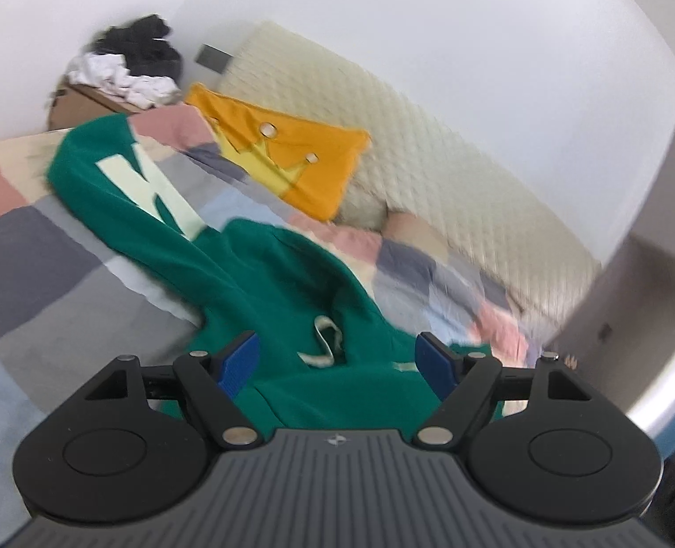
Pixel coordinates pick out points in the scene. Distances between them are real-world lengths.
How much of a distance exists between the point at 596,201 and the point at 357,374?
152.7 centimetres

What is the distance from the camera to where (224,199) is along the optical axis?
69.4 centimetres

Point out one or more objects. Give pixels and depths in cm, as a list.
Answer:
- checked bedspread (51, 257): 27.9 cm
- cream quilted headboard (427, 160): 113.5 cm

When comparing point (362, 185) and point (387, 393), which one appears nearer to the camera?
point (387, 393)

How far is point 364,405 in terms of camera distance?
356 mm

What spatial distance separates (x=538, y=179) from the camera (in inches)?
47.26

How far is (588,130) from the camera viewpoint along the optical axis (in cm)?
110.1

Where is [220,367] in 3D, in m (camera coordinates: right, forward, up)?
(-0.039, 0.104, -0.031)

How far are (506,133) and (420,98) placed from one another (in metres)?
0.380

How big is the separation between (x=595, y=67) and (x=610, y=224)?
0.780 meters

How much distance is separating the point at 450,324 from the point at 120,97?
4.113ft

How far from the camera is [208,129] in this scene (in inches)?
32.50

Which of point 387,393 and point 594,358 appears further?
point 594,358

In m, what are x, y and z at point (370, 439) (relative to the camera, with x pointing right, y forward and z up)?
(0.007, 0.062, -0.033)

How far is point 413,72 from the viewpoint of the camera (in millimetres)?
1094

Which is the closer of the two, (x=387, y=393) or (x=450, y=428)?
(x=450, y=428)

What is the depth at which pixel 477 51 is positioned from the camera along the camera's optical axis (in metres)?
1.037

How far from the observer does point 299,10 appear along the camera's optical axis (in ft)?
3.361
